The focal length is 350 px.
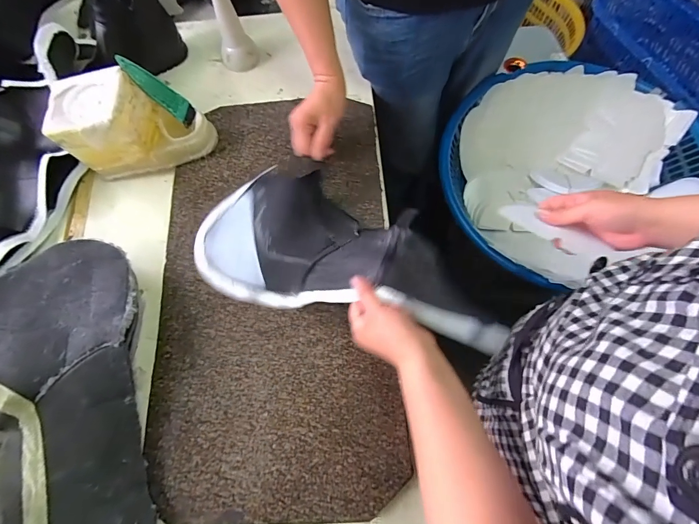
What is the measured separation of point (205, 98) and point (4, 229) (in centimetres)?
39.1

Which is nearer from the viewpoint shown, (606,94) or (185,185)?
(185,185)

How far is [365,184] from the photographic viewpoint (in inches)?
22.68

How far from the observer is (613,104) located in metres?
0.821

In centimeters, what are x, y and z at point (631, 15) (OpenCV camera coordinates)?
(98.1, -85.6, 122.7)

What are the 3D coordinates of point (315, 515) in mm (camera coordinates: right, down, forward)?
(-41, 305, 425)

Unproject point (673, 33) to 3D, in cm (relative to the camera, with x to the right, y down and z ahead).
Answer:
(102.5, -72.2, 111.6)

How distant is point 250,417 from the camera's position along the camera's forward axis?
18.31 inches

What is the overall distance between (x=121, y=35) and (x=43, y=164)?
25.5 centimetres

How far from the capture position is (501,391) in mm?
396

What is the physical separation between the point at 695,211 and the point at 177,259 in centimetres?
65.0

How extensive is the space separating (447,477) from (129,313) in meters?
0.421

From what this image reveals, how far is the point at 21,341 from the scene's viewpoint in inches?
17.03

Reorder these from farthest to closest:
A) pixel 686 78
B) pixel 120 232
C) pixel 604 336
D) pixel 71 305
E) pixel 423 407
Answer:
1. pixel 686 78
2. pixel 120 232
3. pixel 71 305
4. pixel 423 407
5. pixel 604 336

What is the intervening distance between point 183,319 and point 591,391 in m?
0.491

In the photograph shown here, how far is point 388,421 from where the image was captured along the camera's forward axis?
455mm

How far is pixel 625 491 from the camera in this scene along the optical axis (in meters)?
0.162

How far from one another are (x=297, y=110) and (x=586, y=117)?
0.718 m

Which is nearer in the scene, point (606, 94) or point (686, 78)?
point (606, 94)

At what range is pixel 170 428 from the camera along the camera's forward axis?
18.29 inches

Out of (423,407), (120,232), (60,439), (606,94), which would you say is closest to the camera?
(423,407)

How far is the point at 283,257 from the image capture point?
52.4 centimetres

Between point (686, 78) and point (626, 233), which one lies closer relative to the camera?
point (626, 233)
